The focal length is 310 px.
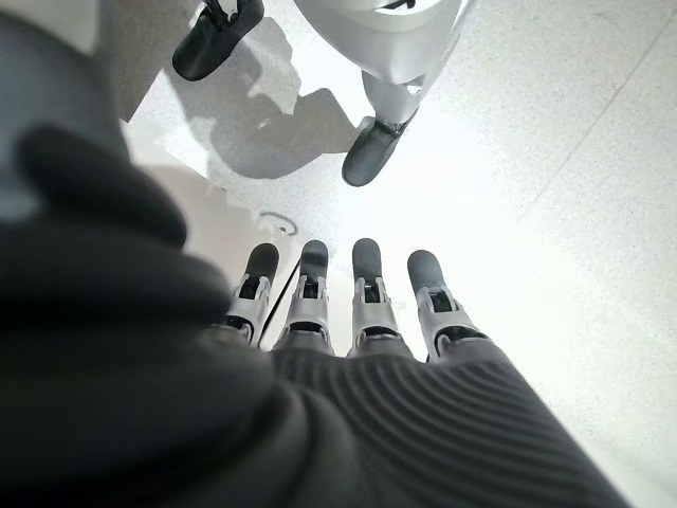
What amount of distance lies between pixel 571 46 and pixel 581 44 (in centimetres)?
1.5

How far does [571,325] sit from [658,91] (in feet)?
1.28

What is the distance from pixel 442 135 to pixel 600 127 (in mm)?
242

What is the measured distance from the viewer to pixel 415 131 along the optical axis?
1.644ft

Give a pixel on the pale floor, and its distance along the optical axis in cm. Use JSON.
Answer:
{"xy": [549, 159], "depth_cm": 49.5}

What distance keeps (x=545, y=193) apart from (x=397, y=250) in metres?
0.25

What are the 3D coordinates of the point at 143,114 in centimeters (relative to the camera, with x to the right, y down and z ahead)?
(-27.7, -23.1, 51.6)

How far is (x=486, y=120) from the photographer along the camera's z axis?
19.38 inches

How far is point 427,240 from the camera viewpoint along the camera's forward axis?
1.715 feet

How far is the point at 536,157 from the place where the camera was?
495mm

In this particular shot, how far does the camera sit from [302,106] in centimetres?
50.4

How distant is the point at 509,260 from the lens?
52.1cm

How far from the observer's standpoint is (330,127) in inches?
19.92

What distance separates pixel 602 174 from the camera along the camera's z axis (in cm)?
49.2

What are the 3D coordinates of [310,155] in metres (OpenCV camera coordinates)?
(-0.002, -0.164, 0.513)
